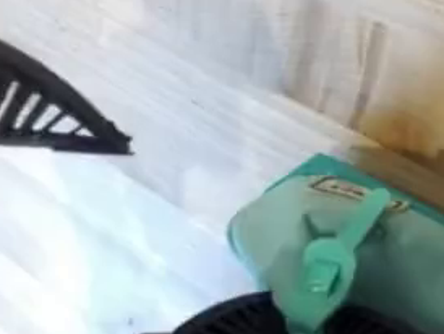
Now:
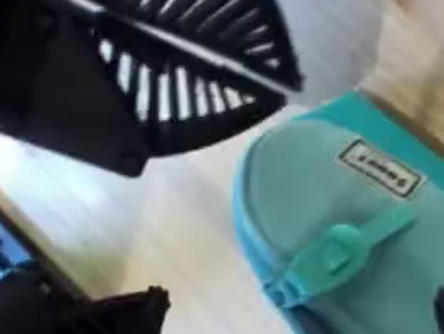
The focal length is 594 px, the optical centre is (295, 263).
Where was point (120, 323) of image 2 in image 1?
on the gripper
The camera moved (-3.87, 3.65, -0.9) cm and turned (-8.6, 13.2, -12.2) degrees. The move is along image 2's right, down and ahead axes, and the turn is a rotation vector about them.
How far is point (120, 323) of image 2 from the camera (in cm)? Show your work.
In image 1: it moves with the camera, so can't triangulate
Depth ~ 16.2 cm
